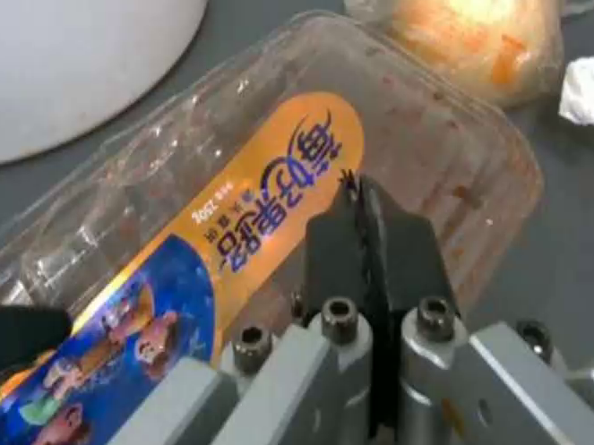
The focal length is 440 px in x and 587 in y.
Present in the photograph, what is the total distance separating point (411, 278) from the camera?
10.3 cm

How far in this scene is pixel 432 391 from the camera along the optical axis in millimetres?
88

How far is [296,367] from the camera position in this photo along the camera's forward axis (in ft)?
0.253

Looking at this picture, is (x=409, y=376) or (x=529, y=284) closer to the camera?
(x=409, y=376)

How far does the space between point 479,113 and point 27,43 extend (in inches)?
7.19

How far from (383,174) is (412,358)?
0.097 m

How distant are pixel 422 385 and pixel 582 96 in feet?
0.458

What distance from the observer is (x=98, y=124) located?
0.642 feet

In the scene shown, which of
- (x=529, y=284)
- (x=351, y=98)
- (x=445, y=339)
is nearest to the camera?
(x=445, y=339)

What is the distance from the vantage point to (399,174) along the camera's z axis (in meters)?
0.179

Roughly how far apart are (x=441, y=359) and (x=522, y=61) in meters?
0.138

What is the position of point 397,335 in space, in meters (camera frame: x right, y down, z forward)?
(0.023, 0.019, 0.097)

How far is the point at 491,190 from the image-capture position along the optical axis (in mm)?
176

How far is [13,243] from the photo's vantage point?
0.573ft

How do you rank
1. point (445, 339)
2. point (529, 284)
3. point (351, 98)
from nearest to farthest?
1. point (445, 339)
2. point (529, 284)
3. point (351, 98)

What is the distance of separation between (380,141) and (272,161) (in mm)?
47

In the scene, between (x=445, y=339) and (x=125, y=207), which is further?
(x=125, y=207)

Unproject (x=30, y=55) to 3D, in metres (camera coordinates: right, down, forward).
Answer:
(-0.096, -0.045, 0.161)

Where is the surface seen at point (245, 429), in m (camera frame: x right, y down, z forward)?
(-0.008, 0.023, 0.067)

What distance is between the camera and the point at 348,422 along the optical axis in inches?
3.62

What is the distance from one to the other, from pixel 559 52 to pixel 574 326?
0.094 m

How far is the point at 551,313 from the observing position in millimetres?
151
